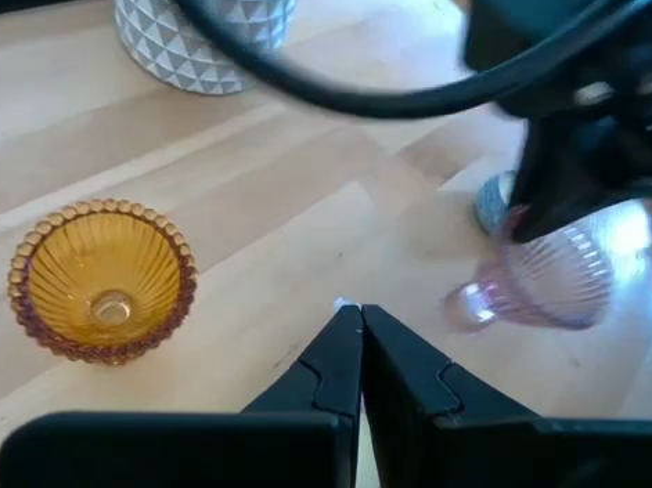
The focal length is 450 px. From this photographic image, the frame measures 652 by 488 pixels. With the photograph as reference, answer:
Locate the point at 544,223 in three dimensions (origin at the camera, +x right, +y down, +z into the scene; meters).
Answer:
(0.107, -0.010, 0.221)

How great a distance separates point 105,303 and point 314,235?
15.5cm

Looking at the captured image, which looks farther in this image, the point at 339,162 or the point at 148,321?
the point at 339,162

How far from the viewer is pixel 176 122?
1.083ft

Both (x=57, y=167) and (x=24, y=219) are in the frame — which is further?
(x=57, y=167)

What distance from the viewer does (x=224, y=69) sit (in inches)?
12.99

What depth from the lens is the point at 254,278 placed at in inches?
11.76

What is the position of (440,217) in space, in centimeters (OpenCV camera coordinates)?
(9.9, -2.3, 38.8)

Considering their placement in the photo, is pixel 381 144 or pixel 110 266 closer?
pixel 110 266

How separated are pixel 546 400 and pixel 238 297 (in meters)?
0.248

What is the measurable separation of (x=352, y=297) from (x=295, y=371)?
0.253 metres

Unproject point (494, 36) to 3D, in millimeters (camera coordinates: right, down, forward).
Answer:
(59, -72, 157)

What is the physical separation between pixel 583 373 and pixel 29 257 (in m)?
0.397

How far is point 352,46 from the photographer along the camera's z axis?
447mm

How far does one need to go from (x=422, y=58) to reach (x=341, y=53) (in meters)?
0.102

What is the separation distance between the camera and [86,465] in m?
0.035

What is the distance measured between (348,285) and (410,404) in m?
0.260

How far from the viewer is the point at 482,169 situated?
43.9 cm

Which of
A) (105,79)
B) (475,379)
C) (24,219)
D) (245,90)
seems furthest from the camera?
(245,90)

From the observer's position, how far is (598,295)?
0.225m

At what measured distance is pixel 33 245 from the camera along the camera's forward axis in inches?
6.66

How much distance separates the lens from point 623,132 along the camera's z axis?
0.592ft

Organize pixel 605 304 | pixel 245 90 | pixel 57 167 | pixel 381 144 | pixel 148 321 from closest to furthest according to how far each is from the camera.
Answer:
pixel 148 321, pixel 605 304, pixel 57 167, pixel 245 90, pixel 381 144
